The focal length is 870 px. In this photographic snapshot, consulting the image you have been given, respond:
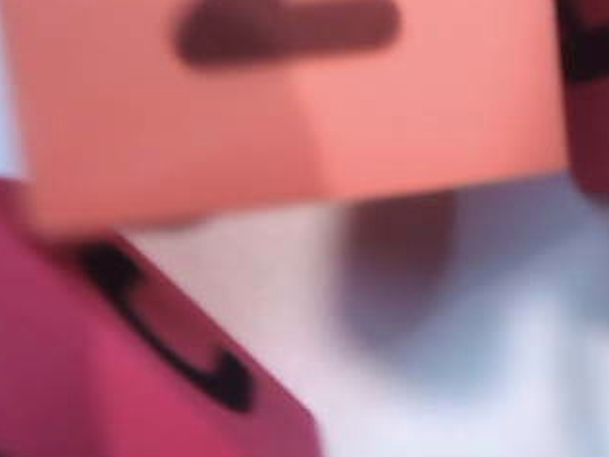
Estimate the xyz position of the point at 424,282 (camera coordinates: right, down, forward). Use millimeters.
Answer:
(18, 8, 132)

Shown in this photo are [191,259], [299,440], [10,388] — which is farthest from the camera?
[191,259]

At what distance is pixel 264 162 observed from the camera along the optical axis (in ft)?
0.263

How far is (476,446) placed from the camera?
0.133 m

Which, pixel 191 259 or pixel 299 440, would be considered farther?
pixel 191 259

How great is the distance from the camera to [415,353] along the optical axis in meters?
0.132

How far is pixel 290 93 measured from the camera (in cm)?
8.0

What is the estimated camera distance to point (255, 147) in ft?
0.262

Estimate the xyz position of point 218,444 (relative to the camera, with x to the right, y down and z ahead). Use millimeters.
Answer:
(-8, 19, 78)

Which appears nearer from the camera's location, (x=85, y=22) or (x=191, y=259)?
(x=85, y=22)

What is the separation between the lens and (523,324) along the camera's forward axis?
13.3 centimetres

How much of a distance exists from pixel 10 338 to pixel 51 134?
0.70 inches

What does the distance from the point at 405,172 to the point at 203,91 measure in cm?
2.0

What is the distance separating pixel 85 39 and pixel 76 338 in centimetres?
2.6

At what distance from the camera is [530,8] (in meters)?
0.082

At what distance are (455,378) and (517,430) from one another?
0.013 metres

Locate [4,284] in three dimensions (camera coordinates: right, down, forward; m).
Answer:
(-0.025, 0.005, 0.076)

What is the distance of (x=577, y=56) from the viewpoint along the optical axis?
4.26 inches

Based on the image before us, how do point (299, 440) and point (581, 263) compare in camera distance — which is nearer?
point (299, 440)

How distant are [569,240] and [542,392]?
0.024 meters

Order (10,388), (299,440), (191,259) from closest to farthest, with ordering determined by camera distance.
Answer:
(10,388) < (299,440) < (191,259)

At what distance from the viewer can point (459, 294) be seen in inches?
5.21
